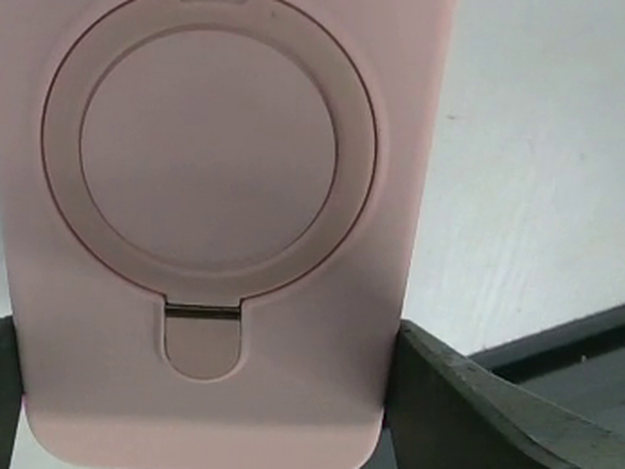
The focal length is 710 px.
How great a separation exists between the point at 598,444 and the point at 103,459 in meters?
0.095

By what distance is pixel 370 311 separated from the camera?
5.14 inches

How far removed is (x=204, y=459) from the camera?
0.142 m

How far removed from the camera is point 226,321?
128 millimetres

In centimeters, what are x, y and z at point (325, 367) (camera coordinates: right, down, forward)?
(0.2, 2.5, 13.5)

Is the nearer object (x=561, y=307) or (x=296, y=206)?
(x=296, y=206)

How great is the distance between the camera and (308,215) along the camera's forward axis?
4.74 inches

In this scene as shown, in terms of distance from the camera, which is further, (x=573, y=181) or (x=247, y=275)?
(x=573, y=181)

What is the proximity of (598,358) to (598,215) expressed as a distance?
121mm

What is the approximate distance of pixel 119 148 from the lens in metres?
0.111

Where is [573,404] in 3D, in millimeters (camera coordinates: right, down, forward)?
(135, 89, 389)

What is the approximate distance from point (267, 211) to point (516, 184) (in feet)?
0.439

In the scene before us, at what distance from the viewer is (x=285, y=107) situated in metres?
0.111

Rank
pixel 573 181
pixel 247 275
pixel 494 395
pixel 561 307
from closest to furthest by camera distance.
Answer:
pixel 494 395, pixel 247 275, pixel 573 181, pixel 561 307

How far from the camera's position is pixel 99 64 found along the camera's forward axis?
10.5 cm

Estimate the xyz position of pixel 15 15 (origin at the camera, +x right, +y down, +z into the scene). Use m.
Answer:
(-0.045, -0.033, 0.102)

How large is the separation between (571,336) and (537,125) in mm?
154

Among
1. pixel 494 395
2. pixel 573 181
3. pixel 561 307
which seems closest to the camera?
pixel 494 395

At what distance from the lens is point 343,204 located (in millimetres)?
120

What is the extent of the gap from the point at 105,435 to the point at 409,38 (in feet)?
0.306

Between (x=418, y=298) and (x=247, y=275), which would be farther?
(x=418, y=298)

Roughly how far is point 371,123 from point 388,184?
11mm

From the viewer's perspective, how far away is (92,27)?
103 mm
